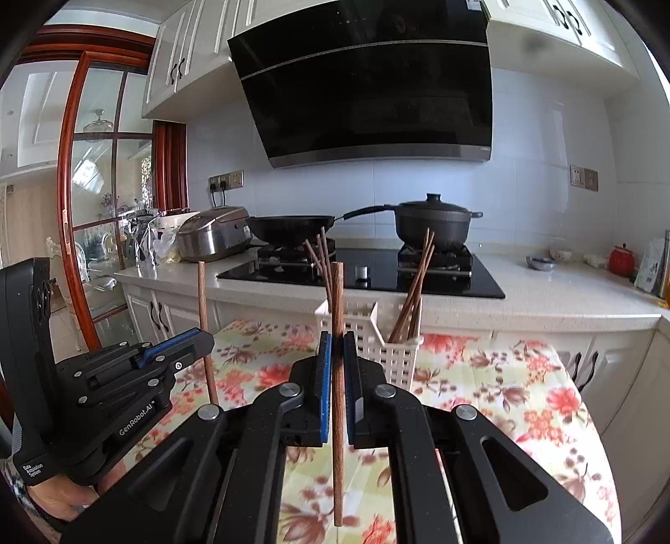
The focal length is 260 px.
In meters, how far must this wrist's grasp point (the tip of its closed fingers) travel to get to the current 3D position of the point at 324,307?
0.25

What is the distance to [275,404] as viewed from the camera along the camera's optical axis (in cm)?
7.2

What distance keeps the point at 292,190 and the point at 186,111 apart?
857 millimetres

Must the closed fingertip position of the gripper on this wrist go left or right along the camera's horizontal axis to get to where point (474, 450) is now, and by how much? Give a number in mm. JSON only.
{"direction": "right", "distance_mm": 36}

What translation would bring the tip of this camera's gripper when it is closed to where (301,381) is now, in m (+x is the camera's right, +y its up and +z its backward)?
(-0.014, -0.002, 0.041)

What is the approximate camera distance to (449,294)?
529 mm

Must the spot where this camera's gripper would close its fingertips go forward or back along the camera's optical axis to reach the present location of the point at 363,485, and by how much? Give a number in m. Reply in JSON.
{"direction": "forward", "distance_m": 0.098}

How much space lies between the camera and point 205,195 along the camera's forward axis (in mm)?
1343

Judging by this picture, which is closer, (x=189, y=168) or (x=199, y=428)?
(x=199, y=428)

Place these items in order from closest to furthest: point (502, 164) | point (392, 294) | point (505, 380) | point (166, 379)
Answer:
point (166, 379), point (505, 380), point (392, 294), point (502, 164)

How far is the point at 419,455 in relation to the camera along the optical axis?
0.167 ft

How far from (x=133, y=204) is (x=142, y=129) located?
1.576ft

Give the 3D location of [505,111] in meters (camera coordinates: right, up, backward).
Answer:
(0.690, 0.676, -0.727)

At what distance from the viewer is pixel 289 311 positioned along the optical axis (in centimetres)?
60.0

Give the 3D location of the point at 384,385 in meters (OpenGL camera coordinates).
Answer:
(0.016, -0.037, -0.082)

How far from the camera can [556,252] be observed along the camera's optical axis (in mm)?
730

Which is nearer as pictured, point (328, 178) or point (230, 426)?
point (230, 426)

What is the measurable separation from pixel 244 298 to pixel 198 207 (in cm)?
108.9

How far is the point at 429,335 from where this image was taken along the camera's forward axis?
514 mm

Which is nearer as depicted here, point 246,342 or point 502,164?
point 246,342

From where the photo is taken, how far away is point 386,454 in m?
0.27

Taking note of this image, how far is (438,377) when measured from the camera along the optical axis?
41.1 centimetres

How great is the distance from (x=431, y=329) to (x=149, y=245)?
4.050ft

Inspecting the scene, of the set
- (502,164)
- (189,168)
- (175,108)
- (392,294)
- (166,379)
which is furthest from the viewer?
(189,168)

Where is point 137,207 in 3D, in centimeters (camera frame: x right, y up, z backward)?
(-124.0, 43.3, -121.6)

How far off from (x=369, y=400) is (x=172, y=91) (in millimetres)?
1420

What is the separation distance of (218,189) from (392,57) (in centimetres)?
110.6
